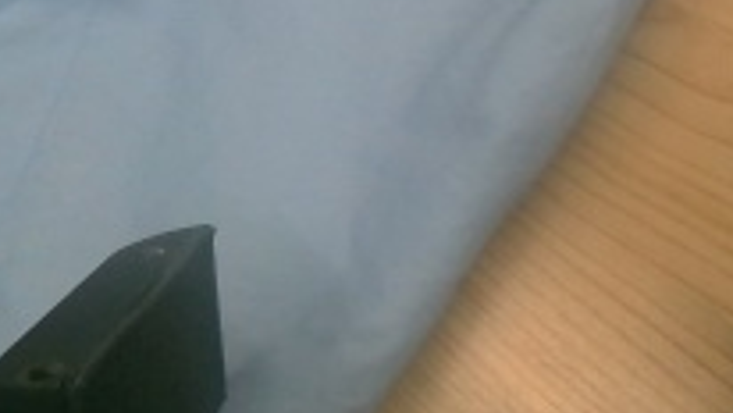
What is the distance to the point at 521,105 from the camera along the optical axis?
0.114 meters

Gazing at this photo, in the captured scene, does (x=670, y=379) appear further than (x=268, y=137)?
No

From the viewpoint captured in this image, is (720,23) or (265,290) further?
(720,23)

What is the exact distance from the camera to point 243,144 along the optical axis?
0.422ft

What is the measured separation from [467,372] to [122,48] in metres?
0.088

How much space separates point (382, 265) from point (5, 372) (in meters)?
0.053

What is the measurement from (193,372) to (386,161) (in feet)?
0.158

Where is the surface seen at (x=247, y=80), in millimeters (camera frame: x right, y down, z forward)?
(-20, -22, 137)

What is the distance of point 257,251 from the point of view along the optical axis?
11.5 centimetres

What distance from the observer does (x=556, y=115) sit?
11.6 cm

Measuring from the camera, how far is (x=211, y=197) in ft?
0.404

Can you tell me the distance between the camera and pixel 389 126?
0.408 ft

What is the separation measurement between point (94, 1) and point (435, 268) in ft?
0.307

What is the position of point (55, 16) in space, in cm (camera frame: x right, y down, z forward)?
(-5.8, -3.6, 15.3)

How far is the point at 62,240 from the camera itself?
0.407 ft

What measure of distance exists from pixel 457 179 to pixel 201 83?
5.4 cm

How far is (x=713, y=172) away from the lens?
0.122 m

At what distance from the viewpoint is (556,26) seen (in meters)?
0.119

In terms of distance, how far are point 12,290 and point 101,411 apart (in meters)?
0.064

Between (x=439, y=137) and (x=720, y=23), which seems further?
(x=720, y=23)

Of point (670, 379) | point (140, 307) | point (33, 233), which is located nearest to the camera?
point (140, 307)

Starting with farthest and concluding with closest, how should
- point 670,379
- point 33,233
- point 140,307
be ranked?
point 33,233, point 670,379, point 140,307

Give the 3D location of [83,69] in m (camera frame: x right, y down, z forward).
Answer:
(-0.051, -0.025, 0.145)
